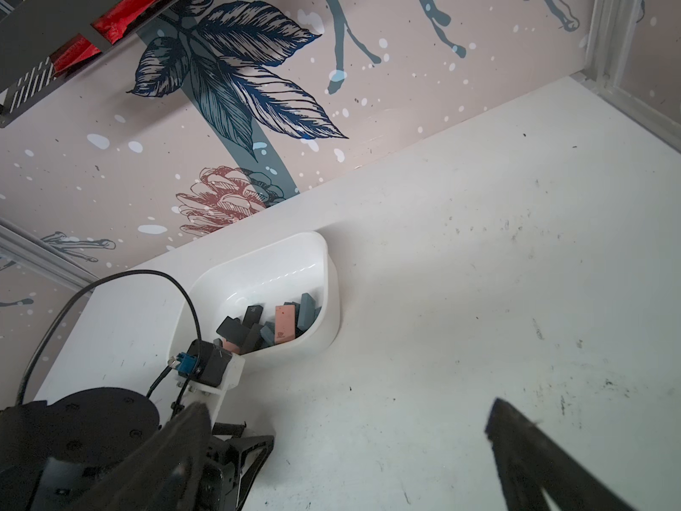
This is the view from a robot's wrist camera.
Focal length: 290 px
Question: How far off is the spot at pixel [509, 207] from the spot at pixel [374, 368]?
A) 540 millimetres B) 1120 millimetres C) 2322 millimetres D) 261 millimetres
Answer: D

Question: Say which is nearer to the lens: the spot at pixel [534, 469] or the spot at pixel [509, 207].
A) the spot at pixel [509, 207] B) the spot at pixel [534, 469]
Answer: B

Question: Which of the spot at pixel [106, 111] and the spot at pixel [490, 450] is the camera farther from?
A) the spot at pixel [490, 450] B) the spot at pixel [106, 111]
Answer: B

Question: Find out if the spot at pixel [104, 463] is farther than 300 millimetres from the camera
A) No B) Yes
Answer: A

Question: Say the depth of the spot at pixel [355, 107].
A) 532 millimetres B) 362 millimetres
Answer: A

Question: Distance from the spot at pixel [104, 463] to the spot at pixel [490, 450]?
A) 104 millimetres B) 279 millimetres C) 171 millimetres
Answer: B

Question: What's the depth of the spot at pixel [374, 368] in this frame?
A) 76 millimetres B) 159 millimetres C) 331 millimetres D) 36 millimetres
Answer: C

